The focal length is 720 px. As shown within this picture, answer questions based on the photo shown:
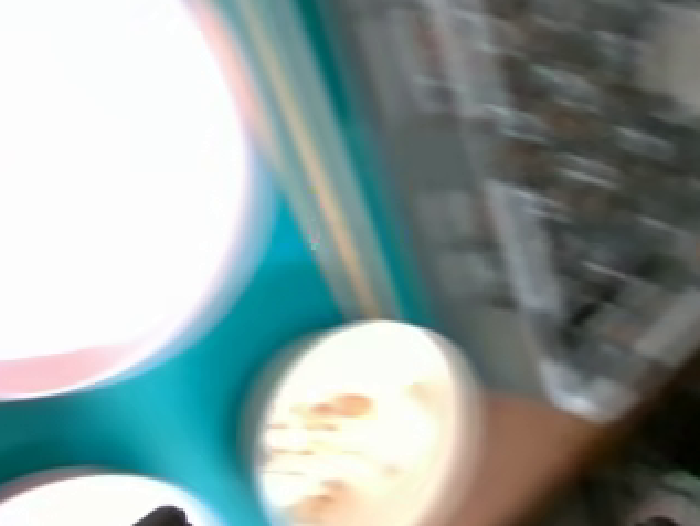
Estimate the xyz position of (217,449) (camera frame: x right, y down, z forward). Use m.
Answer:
(-0.065, 0.093, 0.360)

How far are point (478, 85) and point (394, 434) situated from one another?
19.5 centimetres

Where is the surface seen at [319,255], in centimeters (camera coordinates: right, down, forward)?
(-1.5, -0.4, 37.8)

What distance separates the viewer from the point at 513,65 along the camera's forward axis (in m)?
0.43

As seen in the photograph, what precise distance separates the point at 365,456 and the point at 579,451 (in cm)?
20.3

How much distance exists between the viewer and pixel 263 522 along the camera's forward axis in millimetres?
377

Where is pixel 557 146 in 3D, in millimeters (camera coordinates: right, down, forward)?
(134, -74, 454)

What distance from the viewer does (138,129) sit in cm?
32.1

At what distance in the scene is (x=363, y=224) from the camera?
385 mm

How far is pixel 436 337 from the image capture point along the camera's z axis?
15.84 inches

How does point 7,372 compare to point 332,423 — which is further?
point 332,423

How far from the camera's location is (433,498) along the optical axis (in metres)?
0.39

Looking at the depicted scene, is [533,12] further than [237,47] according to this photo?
Yes

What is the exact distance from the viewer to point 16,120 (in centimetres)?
29.8

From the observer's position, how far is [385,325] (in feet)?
1.16

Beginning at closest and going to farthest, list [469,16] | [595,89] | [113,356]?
[113,356]
[469,16]
[595,89]

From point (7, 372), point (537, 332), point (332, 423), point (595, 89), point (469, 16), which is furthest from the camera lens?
point (595, 89)

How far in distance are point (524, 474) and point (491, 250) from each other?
221mm

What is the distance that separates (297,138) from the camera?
14.28 inches

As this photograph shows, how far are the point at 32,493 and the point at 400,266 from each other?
206mm

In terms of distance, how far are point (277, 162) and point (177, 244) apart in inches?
2.53

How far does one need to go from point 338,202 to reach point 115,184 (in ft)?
0.37

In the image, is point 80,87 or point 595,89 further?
point 595,89
